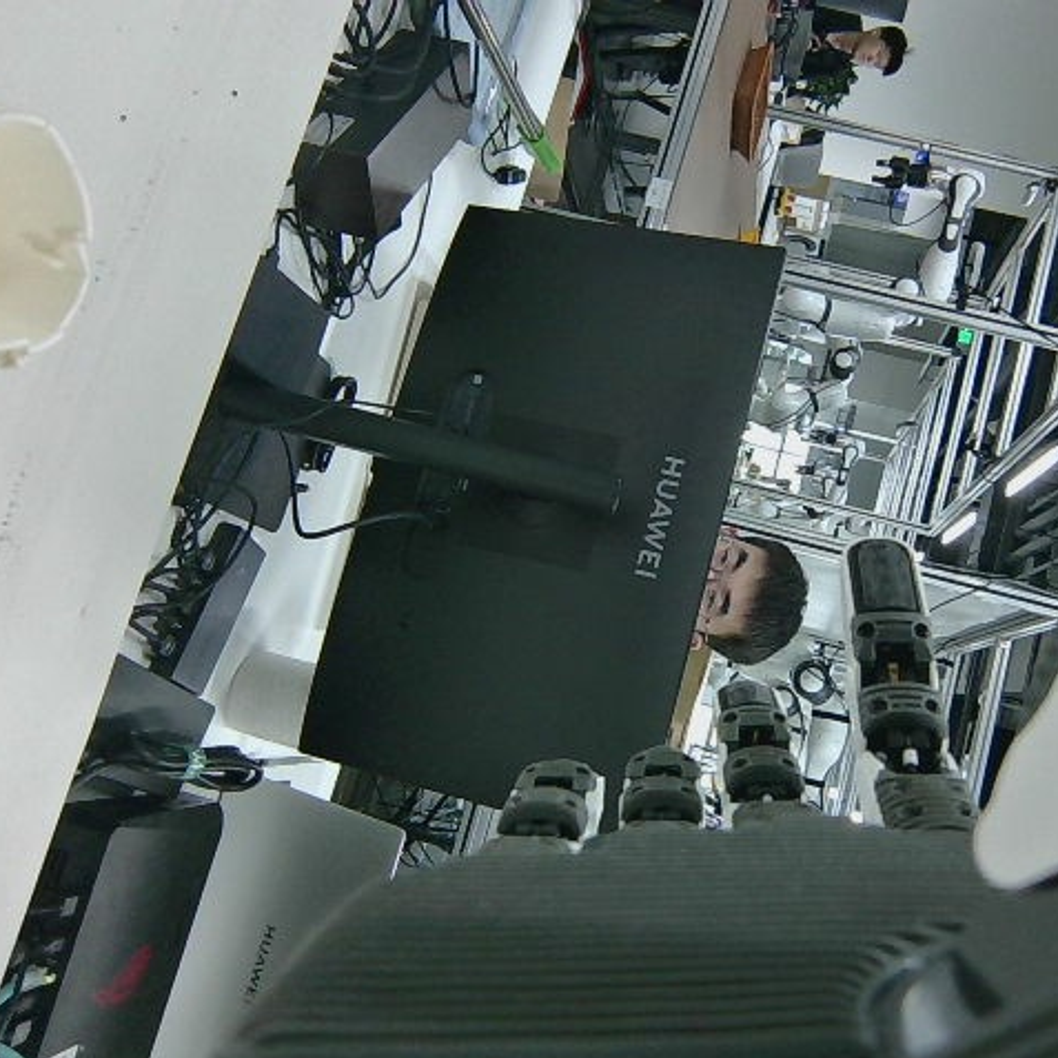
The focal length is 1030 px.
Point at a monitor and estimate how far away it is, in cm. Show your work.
Position in the image: (511, 633)
Edge pixels: (466, 798), (615, 227)
Span in pixels = √((615 - 466)² + (798 - 227)²) = 590 px
Real span ≈ 50.8 cm
Distance = focal length · real span / span in pixels = 1030 · 50.8 / 590 = 88.7 cm
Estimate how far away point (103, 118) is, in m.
0.533
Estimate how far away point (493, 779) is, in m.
0.829
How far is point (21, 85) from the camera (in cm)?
48.0
